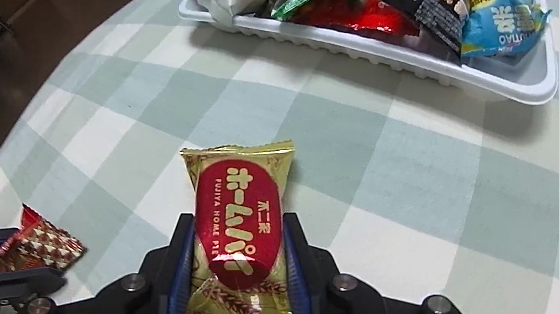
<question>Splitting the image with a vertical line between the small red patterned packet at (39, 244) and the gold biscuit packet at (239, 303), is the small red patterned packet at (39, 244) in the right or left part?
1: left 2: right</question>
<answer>1</answer>
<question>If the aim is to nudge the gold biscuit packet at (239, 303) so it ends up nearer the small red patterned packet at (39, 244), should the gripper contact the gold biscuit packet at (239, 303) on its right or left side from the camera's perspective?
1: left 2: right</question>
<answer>2</answer>
